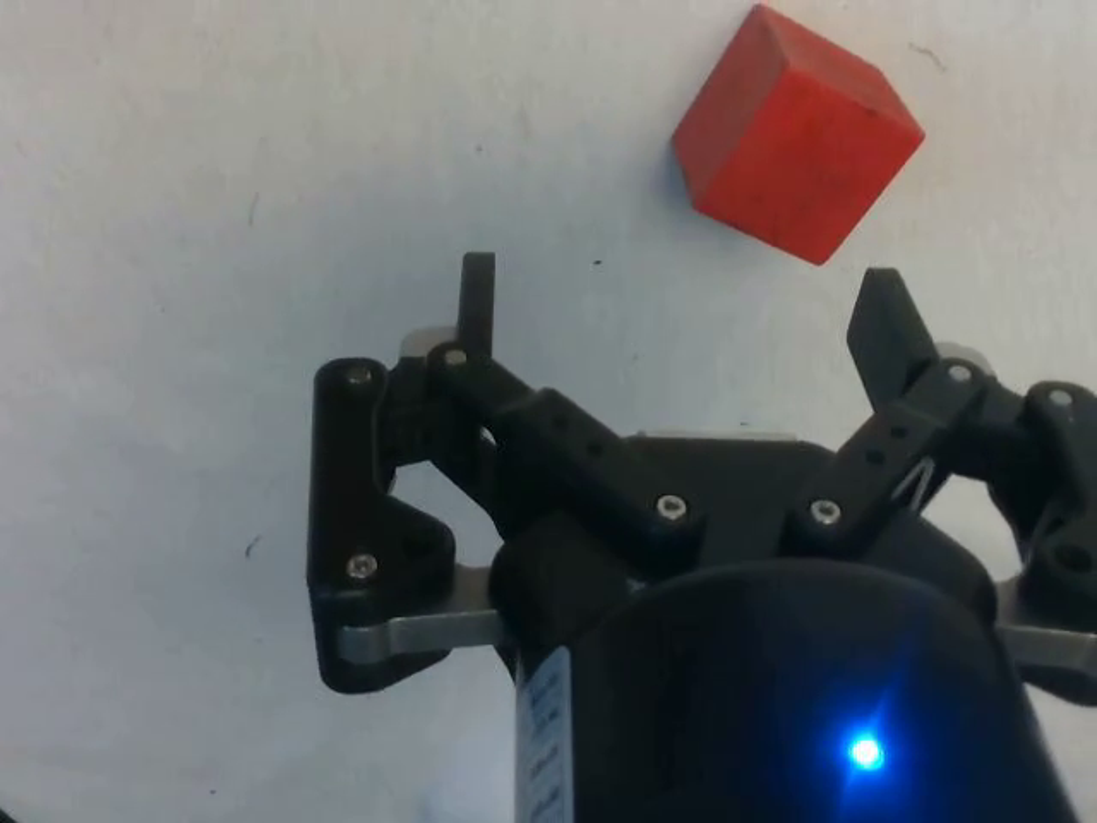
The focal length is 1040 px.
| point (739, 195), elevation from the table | 2 in |
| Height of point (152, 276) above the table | 0 in |
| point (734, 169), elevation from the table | 2 in |
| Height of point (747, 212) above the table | 2 in |
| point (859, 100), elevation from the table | 2 in |
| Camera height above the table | 13 in |
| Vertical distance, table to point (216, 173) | 0 in |
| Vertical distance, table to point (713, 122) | 1 in |
